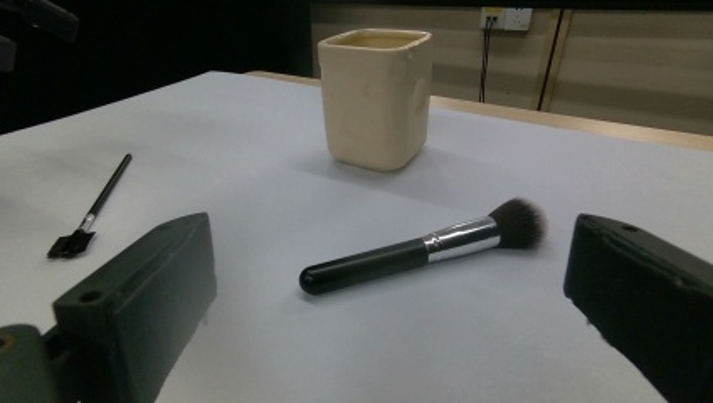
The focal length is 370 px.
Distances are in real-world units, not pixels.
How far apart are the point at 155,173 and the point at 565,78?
1399mm

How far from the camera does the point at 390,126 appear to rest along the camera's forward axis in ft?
0.99

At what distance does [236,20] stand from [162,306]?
1.46 m

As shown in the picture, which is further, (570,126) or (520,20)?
(520,20)

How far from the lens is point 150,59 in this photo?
1.11 m

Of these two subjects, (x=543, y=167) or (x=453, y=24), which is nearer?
(x=543, y=167)

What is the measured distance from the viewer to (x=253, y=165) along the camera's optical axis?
0.36 metres

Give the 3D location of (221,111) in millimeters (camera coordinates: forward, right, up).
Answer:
(491, -180, 122)

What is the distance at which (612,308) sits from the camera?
2.78 inches

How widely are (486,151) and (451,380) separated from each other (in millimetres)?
244

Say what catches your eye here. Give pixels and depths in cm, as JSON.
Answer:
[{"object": "powder brush", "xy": [421, 244], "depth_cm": 22.9}]

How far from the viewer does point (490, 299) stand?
8.23 inches

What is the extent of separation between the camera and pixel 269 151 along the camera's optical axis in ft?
1.25

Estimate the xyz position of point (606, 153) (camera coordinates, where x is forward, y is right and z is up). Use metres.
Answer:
(0.343, 0.238, 0.046)

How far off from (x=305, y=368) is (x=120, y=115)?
48.6 cm

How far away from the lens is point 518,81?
4.508 ft

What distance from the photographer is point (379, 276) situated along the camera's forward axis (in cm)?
22.3

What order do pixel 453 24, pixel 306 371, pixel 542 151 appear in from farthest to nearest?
pixel 453 24
pixel 542 151
pixel 306 371
